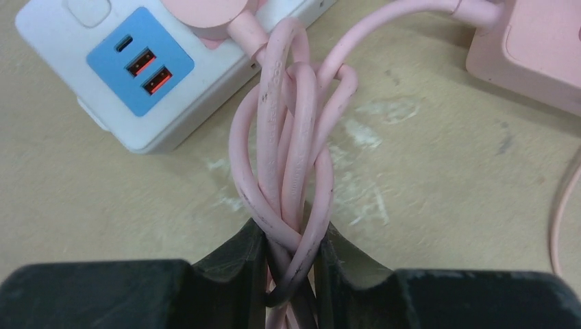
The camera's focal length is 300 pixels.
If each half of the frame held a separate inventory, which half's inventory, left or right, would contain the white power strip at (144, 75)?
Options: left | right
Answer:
left
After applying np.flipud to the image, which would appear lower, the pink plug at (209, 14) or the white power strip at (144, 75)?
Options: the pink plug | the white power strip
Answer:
the pink plug
